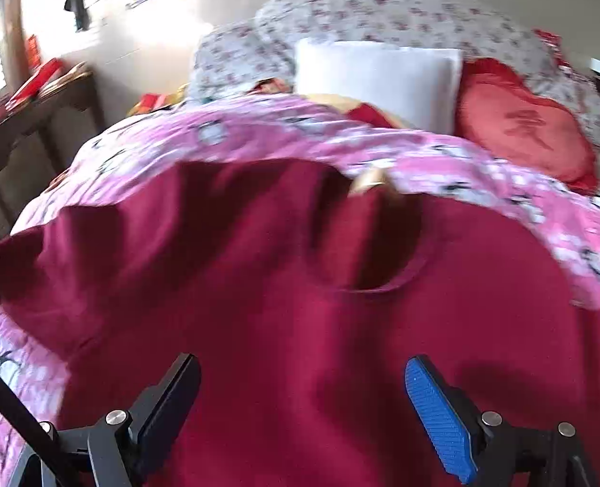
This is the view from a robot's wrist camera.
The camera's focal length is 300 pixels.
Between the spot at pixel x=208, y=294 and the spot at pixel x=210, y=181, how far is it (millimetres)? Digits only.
84
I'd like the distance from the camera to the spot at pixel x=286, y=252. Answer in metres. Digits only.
0.190
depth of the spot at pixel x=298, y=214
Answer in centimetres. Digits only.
20.0
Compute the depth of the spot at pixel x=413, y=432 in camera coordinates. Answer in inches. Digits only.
4.3
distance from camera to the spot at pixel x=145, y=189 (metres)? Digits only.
0.212
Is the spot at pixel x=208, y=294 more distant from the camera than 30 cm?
no
